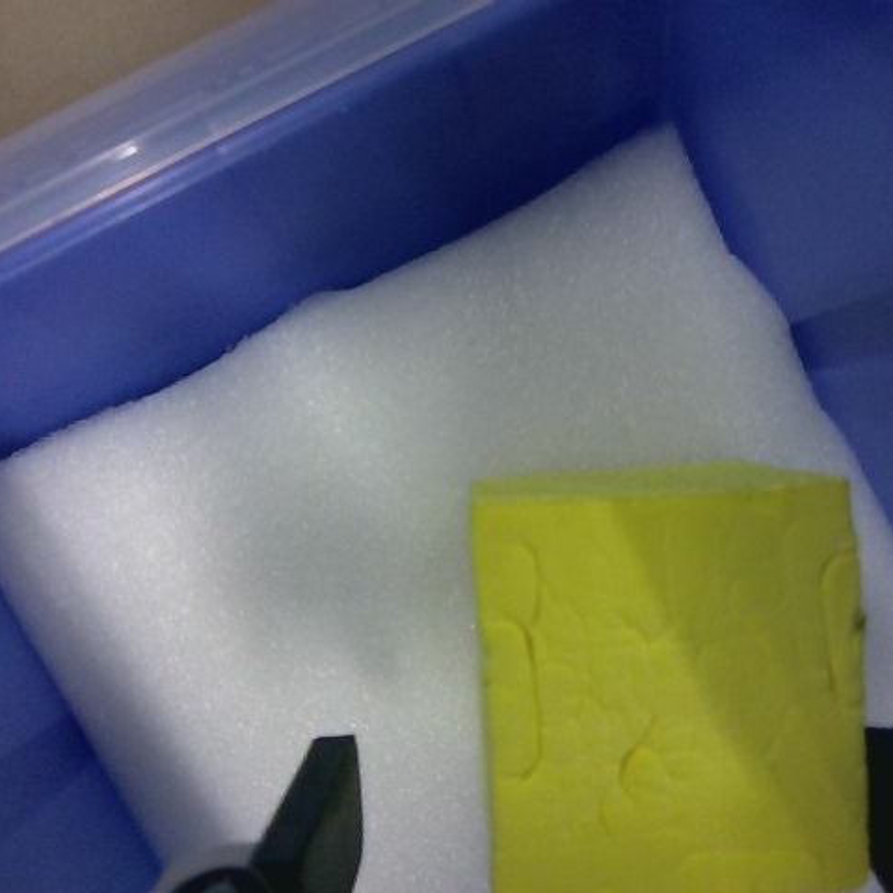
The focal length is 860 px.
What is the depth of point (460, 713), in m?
0.188
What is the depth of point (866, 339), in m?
0.161
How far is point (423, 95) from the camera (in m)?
0.152
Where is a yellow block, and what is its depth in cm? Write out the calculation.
Location: (670, 618)
Edges: (487, 691), (860, 672)
Apparent size = √((860 − 487)² + (691 − 672)²) = 373 px
True size ≈ 5.6 cm
Depth = focal length × true size ÷ apparent size = 860 × 5.6 ÷ 373 = 12.9 cm
